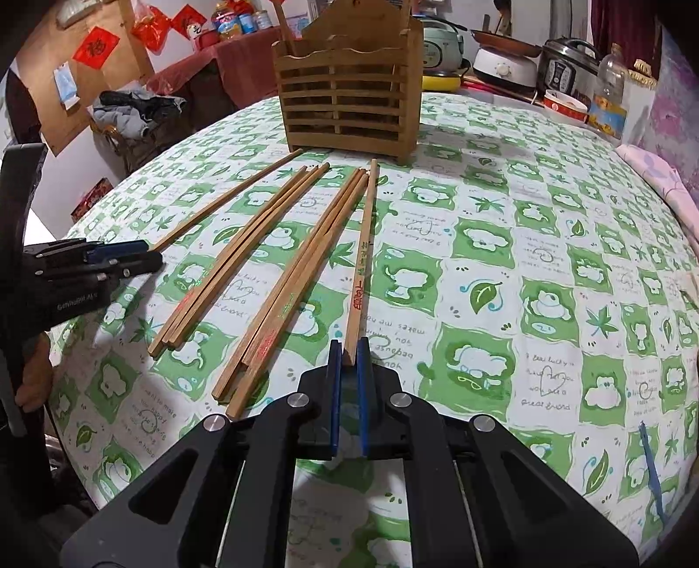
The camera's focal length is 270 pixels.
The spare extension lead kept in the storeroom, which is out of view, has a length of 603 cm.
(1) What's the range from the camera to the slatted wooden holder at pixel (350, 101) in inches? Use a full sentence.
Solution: The slatted wooden holder at pixel (350, 101) is at a depth of 8.7 inches.
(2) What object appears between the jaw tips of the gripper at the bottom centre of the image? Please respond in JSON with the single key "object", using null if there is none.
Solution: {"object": "chopstick"}
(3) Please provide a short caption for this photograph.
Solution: Robot grippers and chopsticks on a table
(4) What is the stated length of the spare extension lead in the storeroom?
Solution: 603 cm
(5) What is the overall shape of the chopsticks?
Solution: Long, thin and straight
